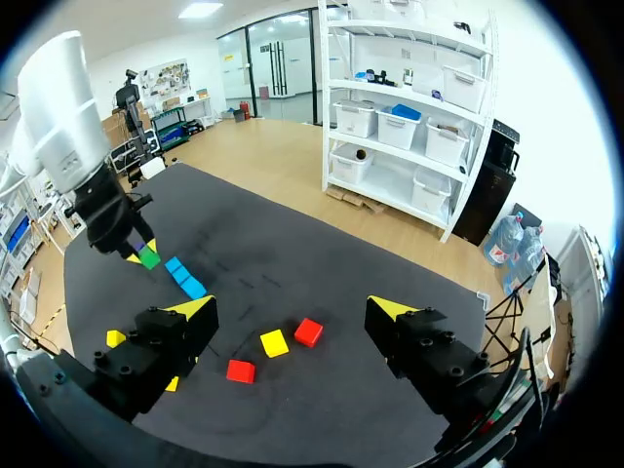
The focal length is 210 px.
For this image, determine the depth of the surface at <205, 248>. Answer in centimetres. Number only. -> 42.4
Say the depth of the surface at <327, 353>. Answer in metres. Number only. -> 0.261
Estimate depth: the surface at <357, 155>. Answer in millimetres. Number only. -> 1349
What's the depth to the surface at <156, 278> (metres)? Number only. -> 0.362
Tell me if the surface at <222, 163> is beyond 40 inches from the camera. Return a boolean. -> true
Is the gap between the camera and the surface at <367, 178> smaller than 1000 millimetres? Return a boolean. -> false
